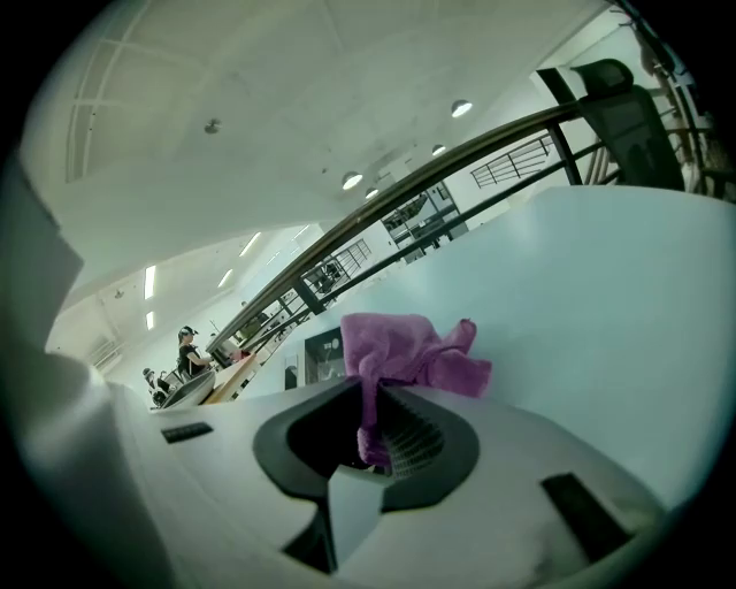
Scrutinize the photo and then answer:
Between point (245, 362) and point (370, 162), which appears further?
point (370, 162)

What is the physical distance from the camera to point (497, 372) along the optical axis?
0.132 metres

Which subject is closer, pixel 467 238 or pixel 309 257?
pixel 467 238

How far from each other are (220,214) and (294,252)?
129.22 inches

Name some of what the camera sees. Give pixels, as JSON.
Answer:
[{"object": "cloth", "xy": [408, 354]}]

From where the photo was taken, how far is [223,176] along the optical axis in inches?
78.95

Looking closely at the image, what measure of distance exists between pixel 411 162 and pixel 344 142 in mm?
2857

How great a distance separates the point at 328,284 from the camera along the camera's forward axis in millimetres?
4253

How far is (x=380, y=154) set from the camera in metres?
4.557

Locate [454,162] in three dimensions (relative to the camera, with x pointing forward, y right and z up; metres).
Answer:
(0.504, 0.312, 0.460)

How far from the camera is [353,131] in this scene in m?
3.206

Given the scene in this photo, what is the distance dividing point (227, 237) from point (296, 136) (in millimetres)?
2241

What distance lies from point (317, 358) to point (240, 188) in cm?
364.2

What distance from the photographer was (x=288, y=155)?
9.026 feet

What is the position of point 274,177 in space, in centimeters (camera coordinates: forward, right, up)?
(295.5, -193.2, 232.5)

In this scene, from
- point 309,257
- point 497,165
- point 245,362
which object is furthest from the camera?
point 497,165

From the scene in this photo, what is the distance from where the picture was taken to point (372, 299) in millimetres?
518

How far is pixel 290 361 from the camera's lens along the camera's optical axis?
0.202 meters
